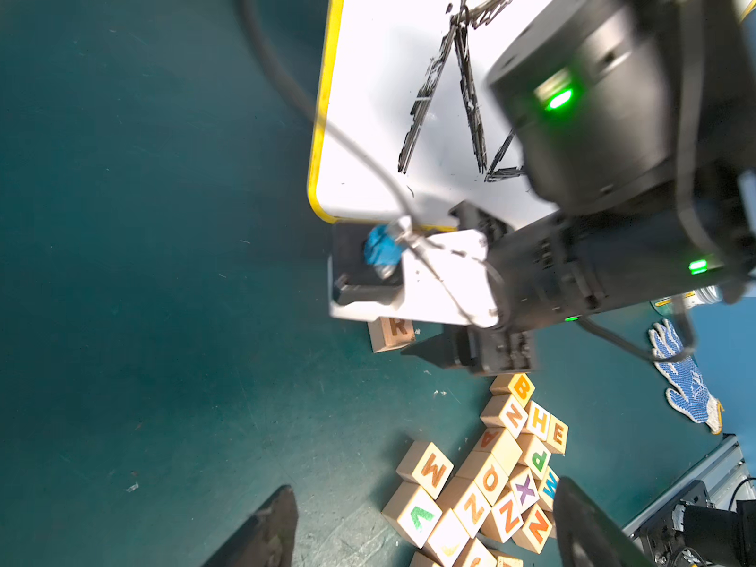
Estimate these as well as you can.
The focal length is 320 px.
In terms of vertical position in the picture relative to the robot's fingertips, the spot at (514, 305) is further up.
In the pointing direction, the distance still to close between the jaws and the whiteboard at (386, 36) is 0.155 meters.
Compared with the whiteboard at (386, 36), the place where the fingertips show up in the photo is lower.
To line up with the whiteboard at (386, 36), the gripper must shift left.
